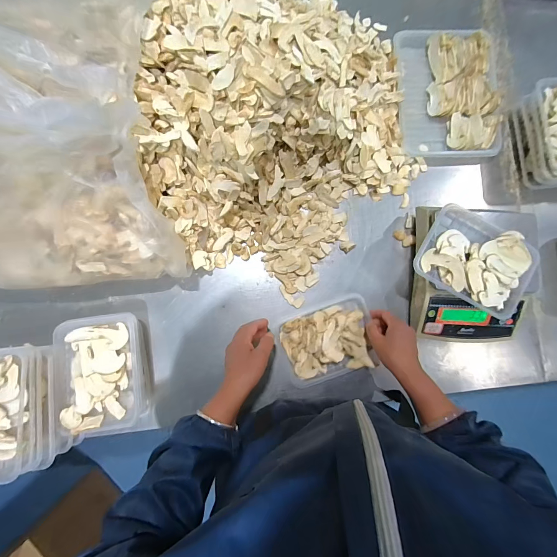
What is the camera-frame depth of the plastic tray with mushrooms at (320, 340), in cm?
57.4
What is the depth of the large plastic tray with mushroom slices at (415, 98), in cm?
61.7
